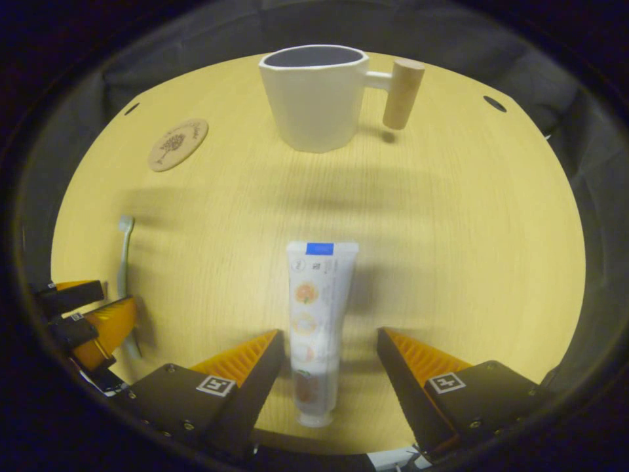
From the lens, the point at (377,338) is about 12.2 cm away.
Comparing how far the point at (215,181) and the white cup located at (312,99) are from the camera, the nearer is the white cup located at (312,99).
Measured from the camera, the point at (404,111) is 12.2 cm away.
Seen from the camera, the point at (352,242) lies at a depth of 14.2 cm.
Relative to the camera, the point at (495,169) sits at a depth of 15.5 cm.
